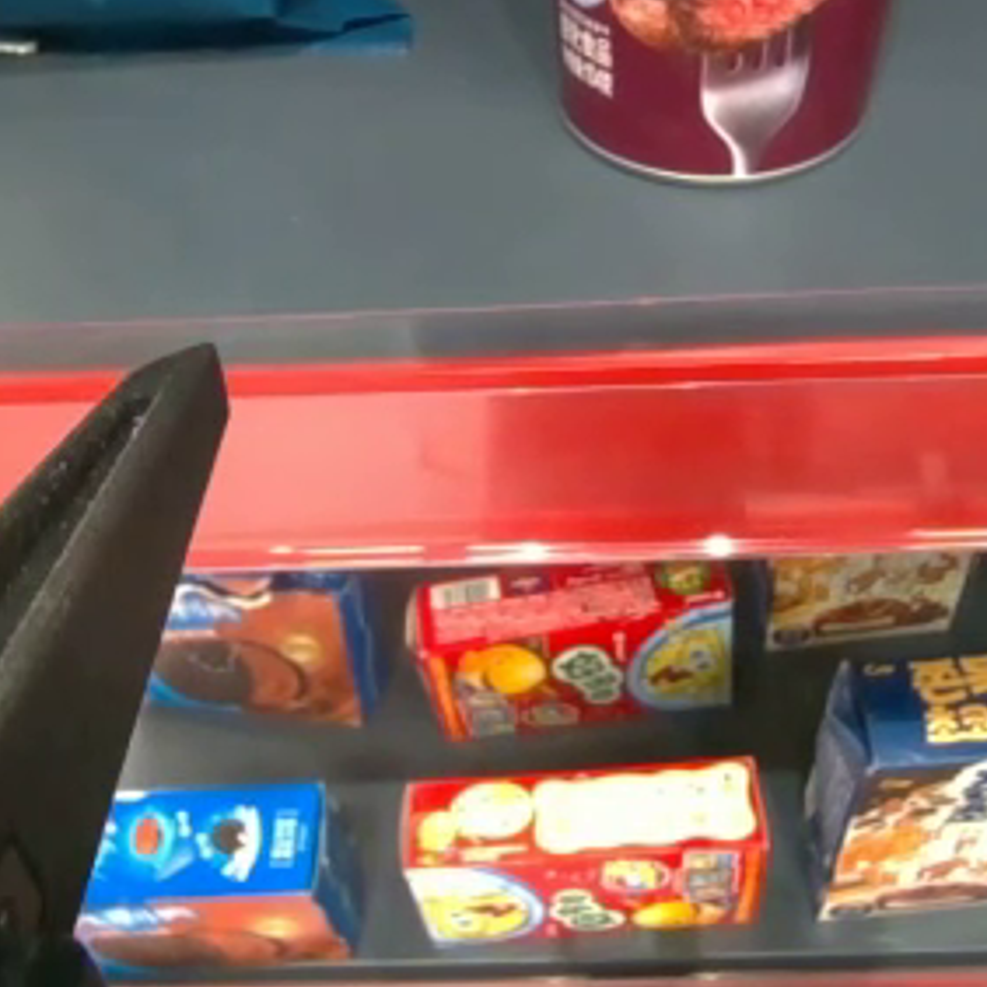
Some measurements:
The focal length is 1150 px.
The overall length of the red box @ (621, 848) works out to 14.4 cm.
